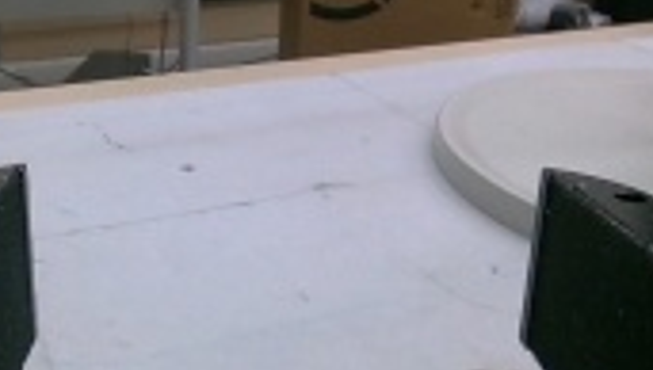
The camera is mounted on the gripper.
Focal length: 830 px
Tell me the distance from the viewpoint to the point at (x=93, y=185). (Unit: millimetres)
about 317 mm

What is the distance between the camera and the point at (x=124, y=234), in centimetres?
about 28.4 cm

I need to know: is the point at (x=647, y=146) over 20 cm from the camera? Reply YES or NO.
YES

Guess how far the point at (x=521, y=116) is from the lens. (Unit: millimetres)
about 383 mm

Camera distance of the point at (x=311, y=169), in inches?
about 13.6 in

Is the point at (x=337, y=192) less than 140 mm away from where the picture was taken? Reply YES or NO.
NO

